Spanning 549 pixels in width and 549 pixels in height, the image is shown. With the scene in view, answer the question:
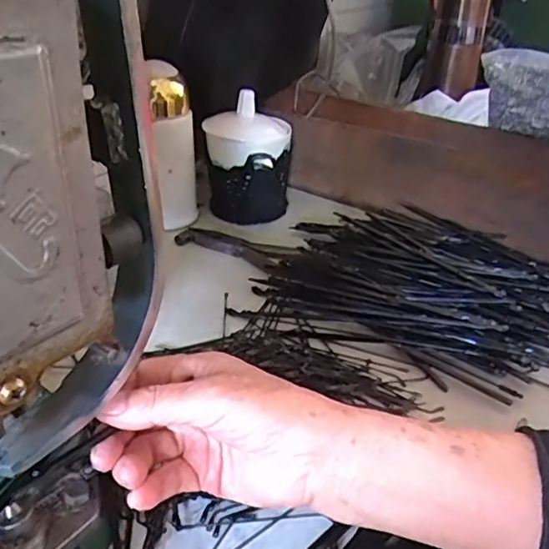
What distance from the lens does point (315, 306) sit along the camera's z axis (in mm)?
485

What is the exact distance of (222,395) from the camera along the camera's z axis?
271 mm

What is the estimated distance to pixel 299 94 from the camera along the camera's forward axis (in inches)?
26.46

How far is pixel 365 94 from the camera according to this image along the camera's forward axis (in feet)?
2.730

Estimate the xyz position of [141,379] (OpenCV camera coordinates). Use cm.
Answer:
(-7.1, 5.6, 31.3)

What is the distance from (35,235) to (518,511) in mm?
240

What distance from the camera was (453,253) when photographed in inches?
20.82

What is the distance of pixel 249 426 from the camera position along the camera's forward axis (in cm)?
27.0

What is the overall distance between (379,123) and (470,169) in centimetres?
11.0

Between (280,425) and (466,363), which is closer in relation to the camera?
(280,425)

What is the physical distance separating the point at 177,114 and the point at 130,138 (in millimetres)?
352

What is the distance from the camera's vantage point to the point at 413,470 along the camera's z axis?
0.276 metres

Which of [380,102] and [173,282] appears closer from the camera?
[173,282]

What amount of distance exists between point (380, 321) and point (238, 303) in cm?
12.4

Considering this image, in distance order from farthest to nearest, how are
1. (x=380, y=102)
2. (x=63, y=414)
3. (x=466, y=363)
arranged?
1. (x=380, y=102)
2. (x=466, y=363)
3. (x=63, y=414)

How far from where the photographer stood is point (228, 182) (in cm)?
61.2

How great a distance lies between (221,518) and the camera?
0.325 meters

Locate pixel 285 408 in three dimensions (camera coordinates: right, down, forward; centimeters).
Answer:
(0.5, 6.2, 27.2)

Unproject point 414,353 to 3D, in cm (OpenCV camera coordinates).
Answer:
(10.5, 5.9, 44.1)

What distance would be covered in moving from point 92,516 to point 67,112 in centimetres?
20.3

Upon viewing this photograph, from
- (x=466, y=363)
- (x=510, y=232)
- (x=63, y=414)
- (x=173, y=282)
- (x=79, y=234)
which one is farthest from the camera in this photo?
(x=510, y=232)

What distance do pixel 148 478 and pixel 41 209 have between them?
0.493 ft

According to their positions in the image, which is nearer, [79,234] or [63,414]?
[79,234]
